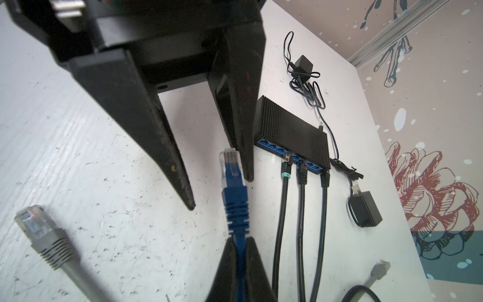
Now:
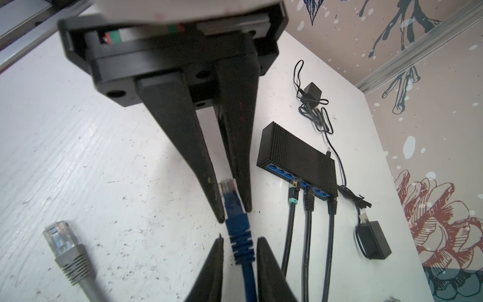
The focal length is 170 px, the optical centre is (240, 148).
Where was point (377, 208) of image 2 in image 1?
[369, 179]
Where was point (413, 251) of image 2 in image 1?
[403, 217]
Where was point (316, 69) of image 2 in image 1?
[307, 42]
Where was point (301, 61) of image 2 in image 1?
[291, 33]
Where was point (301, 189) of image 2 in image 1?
[294, 164]
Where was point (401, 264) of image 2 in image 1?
[391, 230]
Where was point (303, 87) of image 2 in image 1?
[293, 60]
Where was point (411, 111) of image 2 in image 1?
[402, 83]
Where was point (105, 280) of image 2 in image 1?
[91, 263]
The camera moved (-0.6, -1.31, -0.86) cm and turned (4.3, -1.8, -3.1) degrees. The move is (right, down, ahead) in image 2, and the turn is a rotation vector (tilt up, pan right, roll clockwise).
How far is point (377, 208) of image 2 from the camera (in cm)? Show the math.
Same point in image 1: (369, 179)
Lens distortion: small
With the camera's turn undone = (369, 179) rotated by (-4.3, 1.8, 3.1) degrees = (378, 201)
Parallax in y = 201 - 208 = -7 px, too small to triangulate
Depth ≈ 36.6 cm
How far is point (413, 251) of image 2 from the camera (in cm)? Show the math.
Same point in image 1: (403, 217)
Lens distortion: small, but non-square pixels can throw off triangulation
Depth ≈ 36.9 cm
